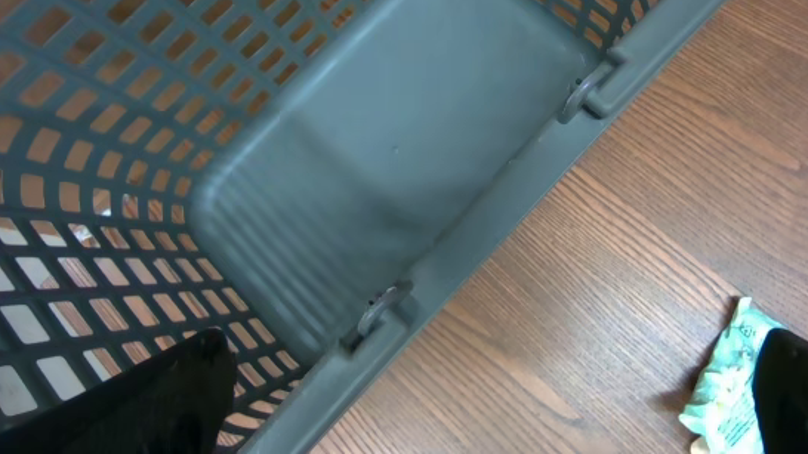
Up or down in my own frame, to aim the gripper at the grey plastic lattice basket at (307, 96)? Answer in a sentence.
In the tool frame, pointing straight at the grey plastic lattice basket at (307, 96) requires the gripper to move down.
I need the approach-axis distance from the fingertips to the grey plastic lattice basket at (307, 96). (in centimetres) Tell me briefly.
The grey plastic lattice basket: 37.0 cm.
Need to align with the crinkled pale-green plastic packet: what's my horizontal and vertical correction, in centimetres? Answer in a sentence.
The move is 17.7 cm to the right and 22.7 cm down.
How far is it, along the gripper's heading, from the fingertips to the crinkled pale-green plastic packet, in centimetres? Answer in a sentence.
That'd be 16.6 cm.
